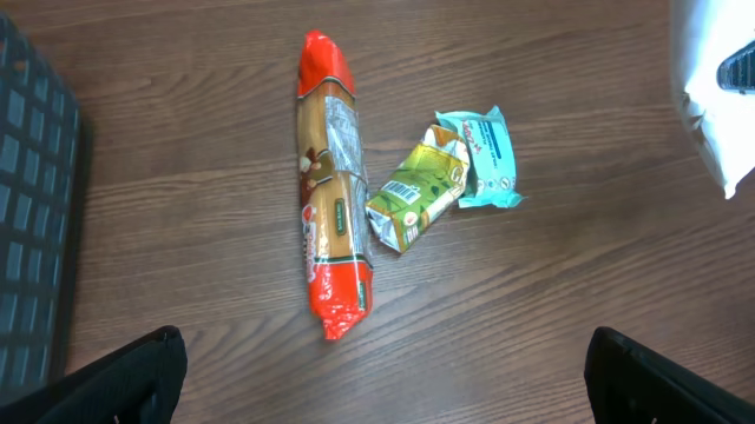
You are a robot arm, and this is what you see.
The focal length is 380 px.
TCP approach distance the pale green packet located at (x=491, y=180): 0.291 metres.
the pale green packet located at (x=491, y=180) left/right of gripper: Right.
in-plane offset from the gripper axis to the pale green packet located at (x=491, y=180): Right by 0.113 metres, down by 0.069 metres.
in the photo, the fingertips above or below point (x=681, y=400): Above.
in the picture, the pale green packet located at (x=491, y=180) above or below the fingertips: Above.
